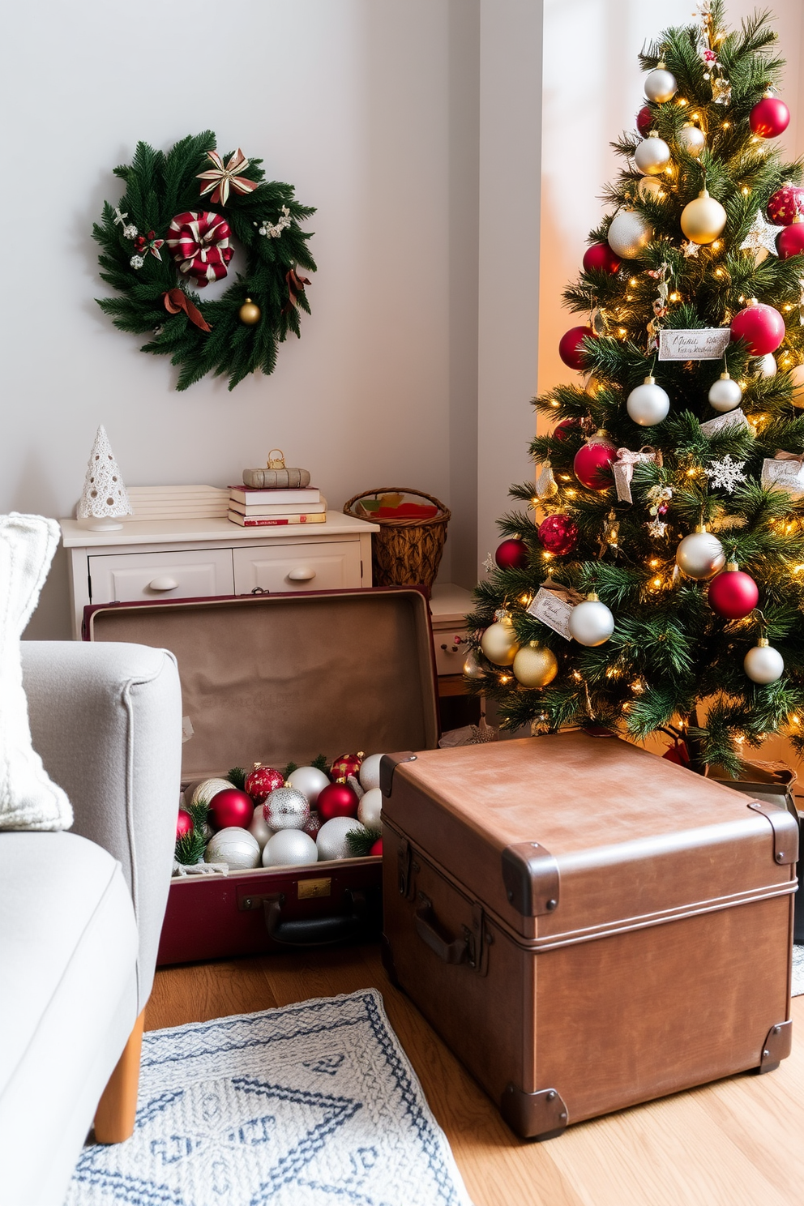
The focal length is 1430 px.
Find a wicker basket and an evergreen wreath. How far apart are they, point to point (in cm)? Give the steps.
Wicker basket: at (404, 541), depth ≈ 282.2 cm
Evergreen wreath: at (202, 254), depth ≈ 281.1 cm
Gap across the image ≈ 69.4 cm
Depth gap = 282.2 - 281.1 = 1.1 cm
Distance = sqrt(gap across the image^2 + depth gap^2) = sqrt(69.4^2 + 1.1^2) = 69.4 cm
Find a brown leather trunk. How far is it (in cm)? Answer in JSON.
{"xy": [586, 921], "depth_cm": 184.0}
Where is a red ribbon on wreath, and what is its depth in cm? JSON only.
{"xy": [200, 245], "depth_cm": 280.9}
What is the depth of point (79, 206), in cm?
279.1
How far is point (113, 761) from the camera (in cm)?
180.1
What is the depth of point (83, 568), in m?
2.590
